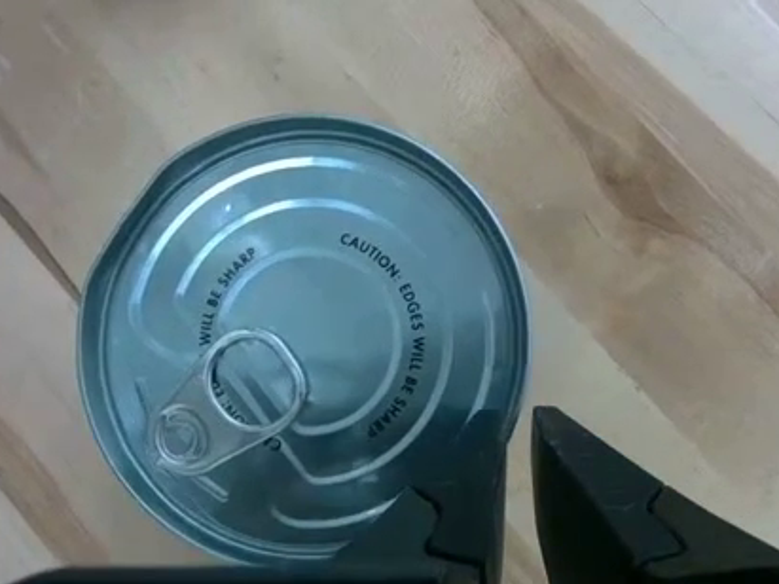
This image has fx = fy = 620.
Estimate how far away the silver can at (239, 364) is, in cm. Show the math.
Physical size ≈ 9.3 cm
Edges: (105, 454), (483, 201)
Size in the image = √((483 − 105)² + (454 − 201)²) = 455 px
Depth = focal length × physical size ÷ size in the image = 620 × 9.3 ÷ 455 = 12.7 cm
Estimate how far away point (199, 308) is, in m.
0.13
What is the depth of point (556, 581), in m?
0.09
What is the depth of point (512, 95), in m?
0.15
